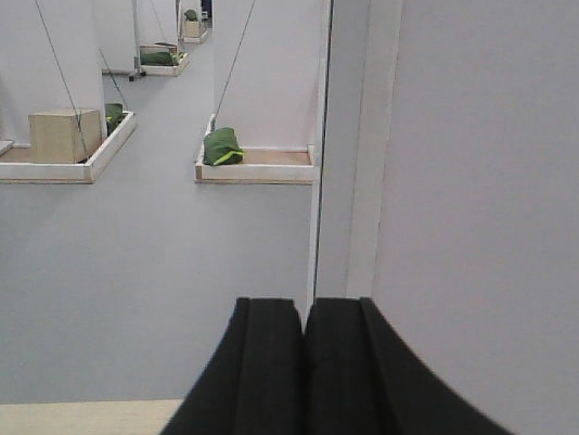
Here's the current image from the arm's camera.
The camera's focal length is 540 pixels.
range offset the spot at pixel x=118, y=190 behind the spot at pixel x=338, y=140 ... 91.0 in
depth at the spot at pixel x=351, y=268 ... 21.8 in
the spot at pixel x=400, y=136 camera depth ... 19.7 in
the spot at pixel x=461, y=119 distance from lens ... 19.7 in
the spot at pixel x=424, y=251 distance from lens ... 21.8 in
